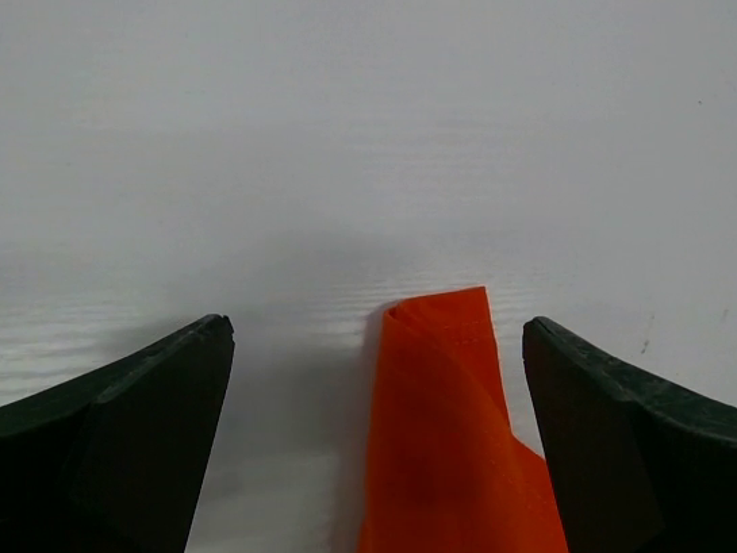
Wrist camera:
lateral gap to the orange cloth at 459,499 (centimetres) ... 2.4 right
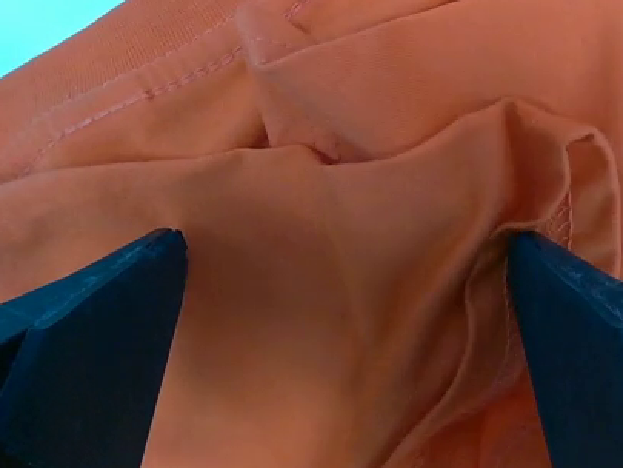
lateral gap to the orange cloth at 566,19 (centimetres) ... 5.0 right
